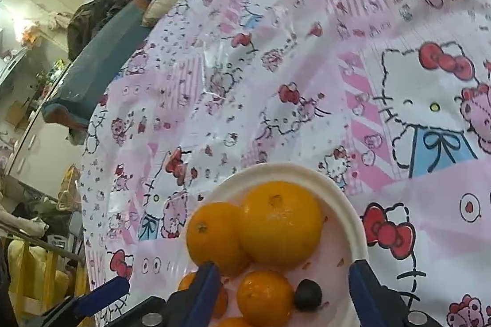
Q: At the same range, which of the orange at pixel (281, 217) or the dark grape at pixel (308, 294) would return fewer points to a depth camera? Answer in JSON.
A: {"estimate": "the dark grape"}
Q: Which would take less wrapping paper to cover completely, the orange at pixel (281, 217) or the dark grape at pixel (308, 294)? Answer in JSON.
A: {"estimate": "the dark grape"}
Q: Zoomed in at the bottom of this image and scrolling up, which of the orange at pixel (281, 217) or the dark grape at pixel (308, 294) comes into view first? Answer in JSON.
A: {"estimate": "the dark grape"}
